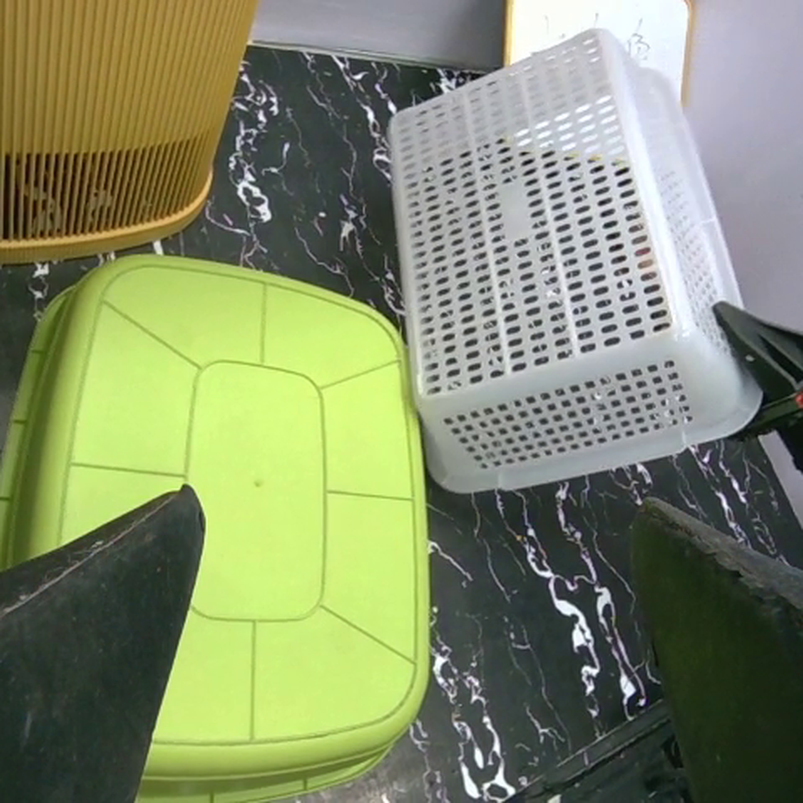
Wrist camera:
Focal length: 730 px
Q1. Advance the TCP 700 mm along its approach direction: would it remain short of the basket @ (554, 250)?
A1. Nope.

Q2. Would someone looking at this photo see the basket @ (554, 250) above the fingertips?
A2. Yep.

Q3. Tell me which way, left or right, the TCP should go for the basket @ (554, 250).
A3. My answer: right.

